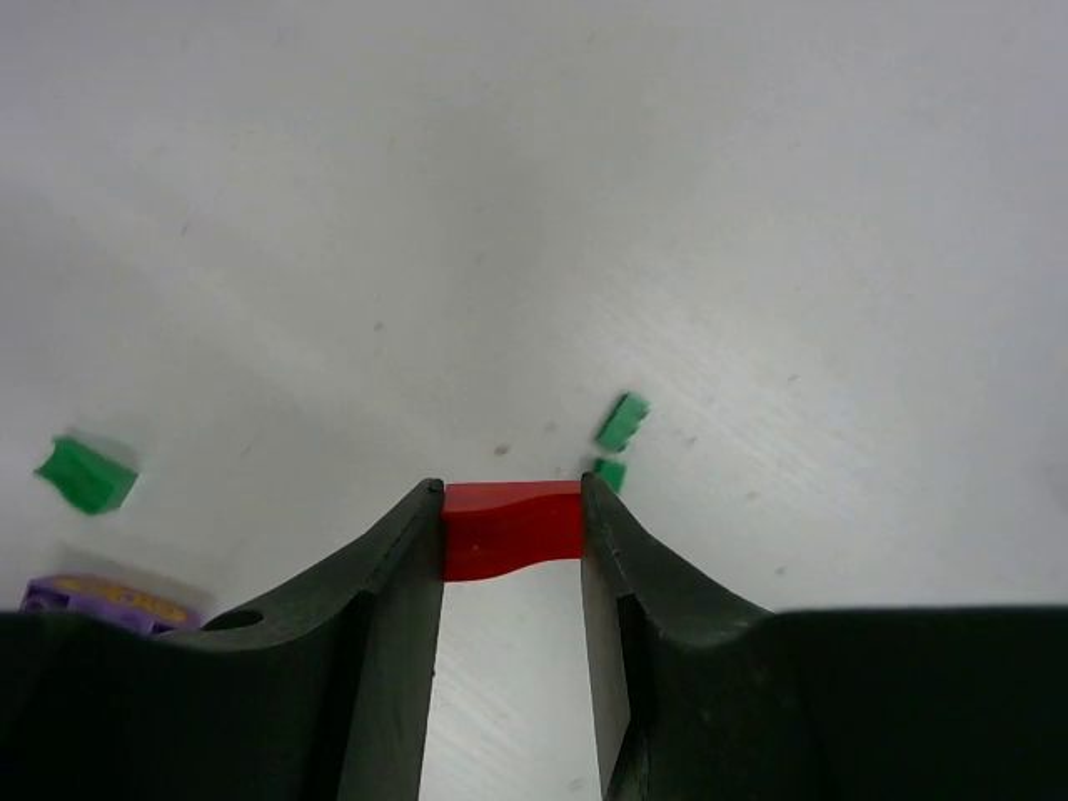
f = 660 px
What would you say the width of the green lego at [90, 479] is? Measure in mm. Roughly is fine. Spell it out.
twenty-one millimetres
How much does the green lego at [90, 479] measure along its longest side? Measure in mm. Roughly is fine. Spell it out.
thirty-two millimetres
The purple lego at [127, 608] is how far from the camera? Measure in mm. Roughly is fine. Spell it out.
two hundred forty-four millimetres
